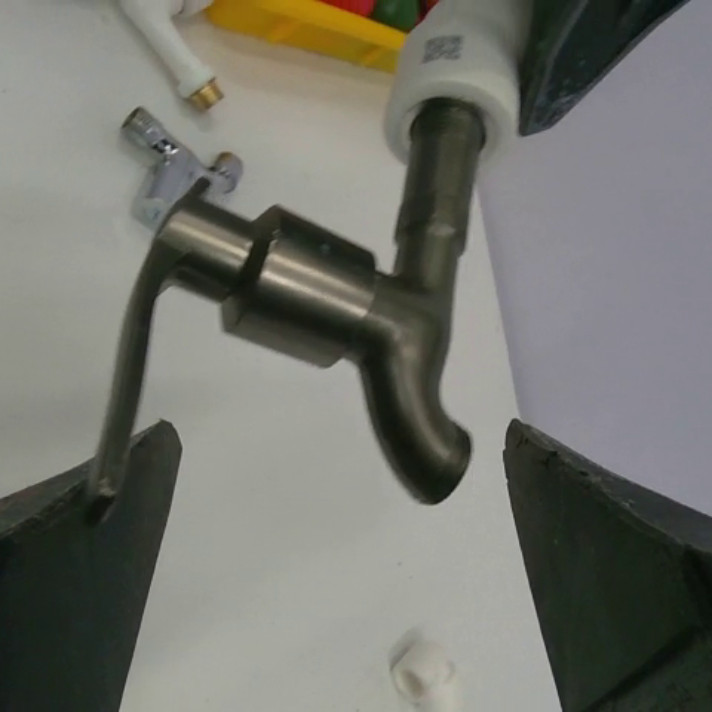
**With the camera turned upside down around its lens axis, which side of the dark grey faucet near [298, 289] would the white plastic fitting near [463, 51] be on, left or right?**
left

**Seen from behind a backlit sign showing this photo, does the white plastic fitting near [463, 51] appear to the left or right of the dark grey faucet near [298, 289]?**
left

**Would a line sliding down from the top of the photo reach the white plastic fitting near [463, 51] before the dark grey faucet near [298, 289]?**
yes

